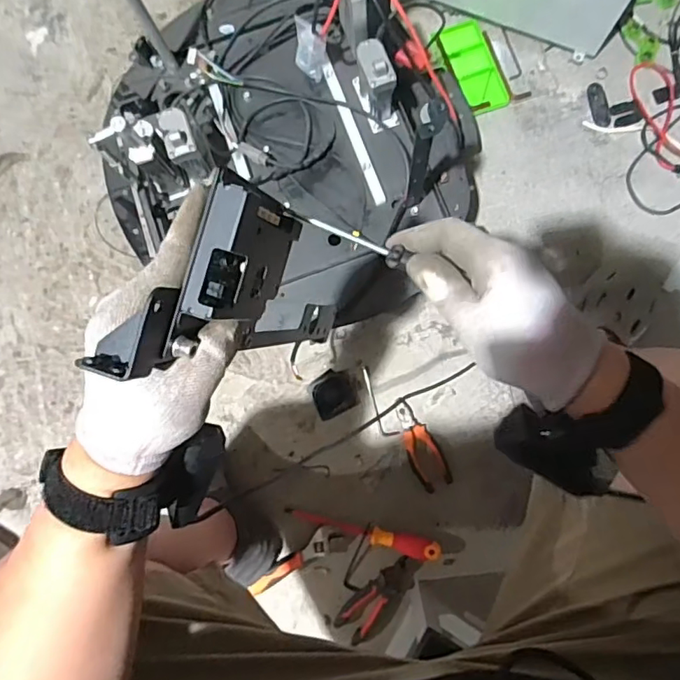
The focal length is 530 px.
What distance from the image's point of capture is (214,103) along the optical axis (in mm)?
817

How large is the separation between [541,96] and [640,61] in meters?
0.193

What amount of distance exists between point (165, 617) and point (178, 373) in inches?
9.06

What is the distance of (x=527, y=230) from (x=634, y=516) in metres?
0.611

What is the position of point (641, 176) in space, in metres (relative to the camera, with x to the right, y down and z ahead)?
(0.546, -0.296, 0.924)

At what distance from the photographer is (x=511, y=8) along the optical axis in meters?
0.925

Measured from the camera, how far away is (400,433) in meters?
0.901

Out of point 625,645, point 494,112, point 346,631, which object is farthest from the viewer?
point 494,112

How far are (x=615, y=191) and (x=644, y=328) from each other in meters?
0.274

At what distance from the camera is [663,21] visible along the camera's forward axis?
938 millimetres

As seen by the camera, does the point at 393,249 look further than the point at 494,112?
No

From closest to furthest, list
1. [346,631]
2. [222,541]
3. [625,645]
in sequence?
[625,645]
[222,541]
[346,631]

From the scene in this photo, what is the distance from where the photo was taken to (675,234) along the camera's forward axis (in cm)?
89.9

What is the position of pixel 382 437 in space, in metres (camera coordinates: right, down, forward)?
(0.073, 0.162, 0.910)

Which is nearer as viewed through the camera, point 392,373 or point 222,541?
point 222,541

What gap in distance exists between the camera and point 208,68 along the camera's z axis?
804mm

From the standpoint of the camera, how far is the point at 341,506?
90.1cm

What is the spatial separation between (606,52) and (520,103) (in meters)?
0.185

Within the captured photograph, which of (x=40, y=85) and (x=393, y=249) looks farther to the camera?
(x=40, y=85)

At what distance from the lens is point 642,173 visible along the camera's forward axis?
0.924 metres

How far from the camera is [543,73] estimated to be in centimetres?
95.5

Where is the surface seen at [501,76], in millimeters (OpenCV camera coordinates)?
(307, -498, 962)

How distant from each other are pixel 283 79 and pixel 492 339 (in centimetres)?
68.3
